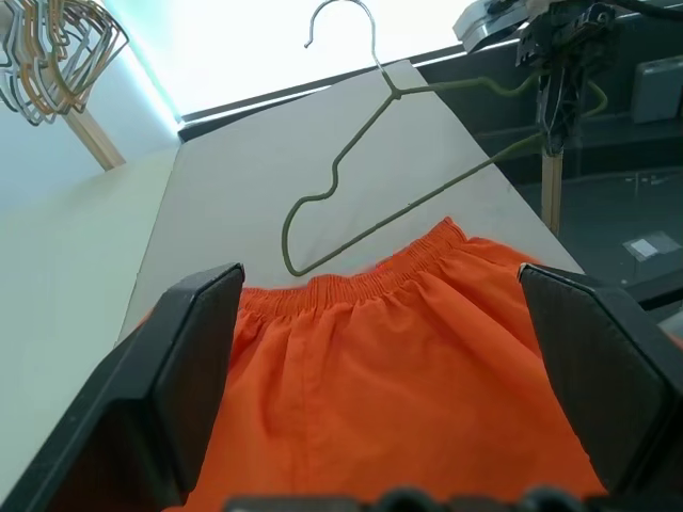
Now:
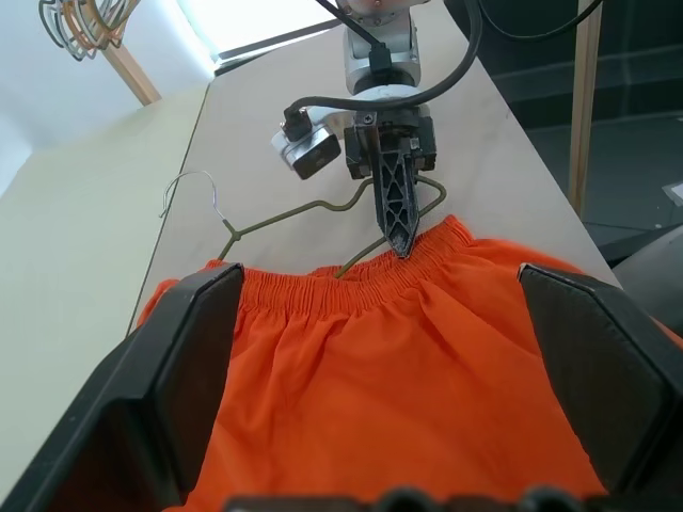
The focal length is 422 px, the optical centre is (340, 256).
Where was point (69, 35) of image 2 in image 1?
[26, 99]
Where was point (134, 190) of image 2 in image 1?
[91, 262]
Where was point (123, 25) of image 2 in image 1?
[87, 89]
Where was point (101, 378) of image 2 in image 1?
on the gripper
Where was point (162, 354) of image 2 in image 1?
on the gripper
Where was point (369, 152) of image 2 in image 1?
moved
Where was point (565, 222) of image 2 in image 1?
hidden
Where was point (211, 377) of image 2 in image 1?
on the gripper
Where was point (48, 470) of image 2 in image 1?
on the gripper
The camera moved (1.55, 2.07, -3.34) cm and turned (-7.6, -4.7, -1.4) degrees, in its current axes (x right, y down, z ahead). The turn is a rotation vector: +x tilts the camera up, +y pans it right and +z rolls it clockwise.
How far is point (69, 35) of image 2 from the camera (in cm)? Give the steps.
Same point in image 1: (26, 99)
Lens distortion: small
With the camera's turn undone = (26, 99) rotated by (7.6, 4.7, 1.4) degrees = (65, 35)
Shift in x = 65 - 69 = -4 px, too small to triangulate
Depth by eye ≈ 55.9 cm
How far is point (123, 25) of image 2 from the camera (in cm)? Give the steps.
Same point in image 1: (87, 89)
Lens distortion: small
With the camera's turn undone = (87, 89) rotated by (7.6, 4.7, 1.4) degrees = (123, 24)
Shift in y = 24 - 25 = -1 px, too small to triangulate
Depth by eye ≈ 60.1 cm
